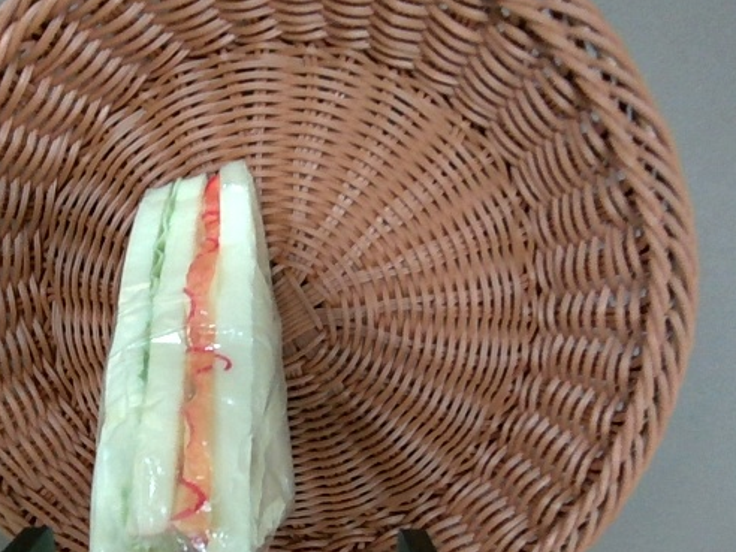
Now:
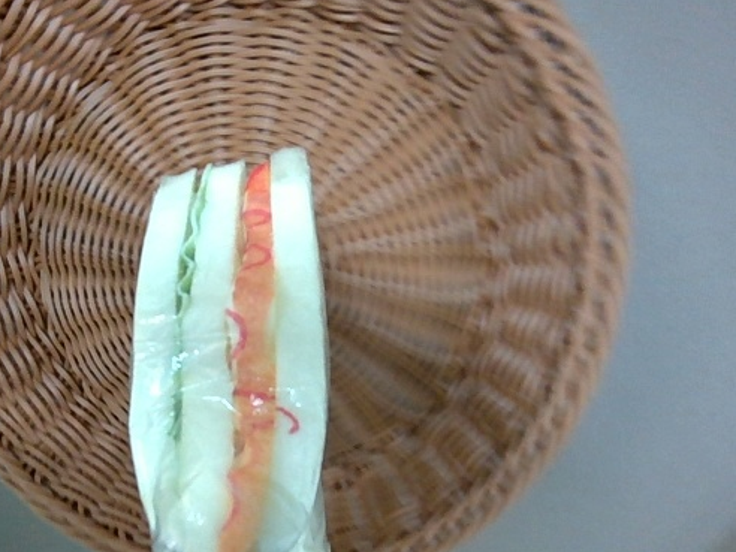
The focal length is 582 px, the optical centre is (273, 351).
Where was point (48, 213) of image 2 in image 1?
[66, 242]
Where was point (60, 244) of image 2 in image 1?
[77, 276]
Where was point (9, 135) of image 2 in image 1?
[31, 160]
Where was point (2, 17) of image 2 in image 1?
[36, 38]
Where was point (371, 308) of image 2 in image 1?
[404, 367]
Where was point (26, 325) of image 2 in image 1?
[33, 359]
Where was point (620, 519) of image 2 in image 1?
out of view
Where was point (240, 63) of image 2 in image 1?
[285, 102]
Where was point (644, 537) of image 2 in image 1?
out of view
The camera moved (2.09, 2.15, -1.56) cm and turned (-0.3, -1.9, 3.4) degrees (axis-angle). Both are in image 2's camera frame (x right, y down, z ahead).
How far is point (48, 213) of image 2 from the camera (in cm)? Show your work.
Same point in image 1: (66, 242)
Lens distortion: small
With the camera's turn undone = (66, 242) rotated by (0.3, 1.9, -3.4) degrees = (81, 252)
Parallax in y = 252 − 213 = 39 px
Pixels from centre = 252 − 351 = -99 px
Depth = (focal length × move down − pixels from centre × move ahead) ÷ parallax = (582 × 2.15 − (-99) × (-1.56)) ÷ 39 = (1251.3 − 154.44) ÷ 39 = 1096.86 ÷ 39 = 28.1 cm
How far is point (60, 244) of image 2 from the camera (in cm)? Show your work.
Same point in image 1: (77, 276)
Lens distortion: small
With the camera's turn undone = (77, 276) rotated by (0.3, 1.9, -3.4) degrees = (94, 285)
Parallax in y = 285 − 244 = 41 px
Pixels from centre = 285 − 351 = -66 px
Depth = (focal length × move down − pixels from centre × move ahead) ÷ parallax = (582 × 2.15 − (-66) × (-1.56)) ÷ 41 = (1251.3 − 102.96) ÷ 41 = 1148.34 ÷ 41 = 28.0 cm
